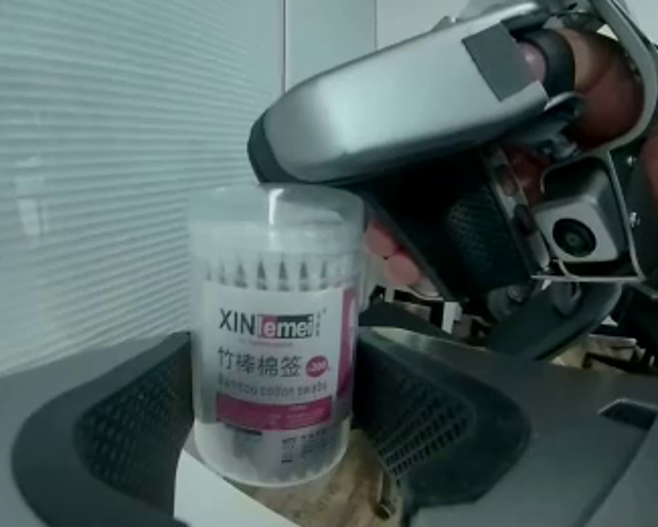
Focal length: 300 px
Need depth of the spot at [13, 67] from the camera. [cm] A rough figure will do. Looks like 23 cm.
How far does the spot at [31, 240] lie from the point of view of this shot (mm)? Around 344 mm.
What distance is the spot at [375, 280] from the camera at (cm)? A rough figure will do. I'd estimate 229 cm.
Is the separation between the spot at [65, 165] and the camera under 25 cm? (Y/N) N
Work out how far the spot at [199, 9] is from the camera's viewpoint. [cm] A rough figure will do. That's 48 cm.
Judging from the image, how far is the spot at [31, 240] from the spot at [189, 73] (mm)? The distance is about 460 mm.
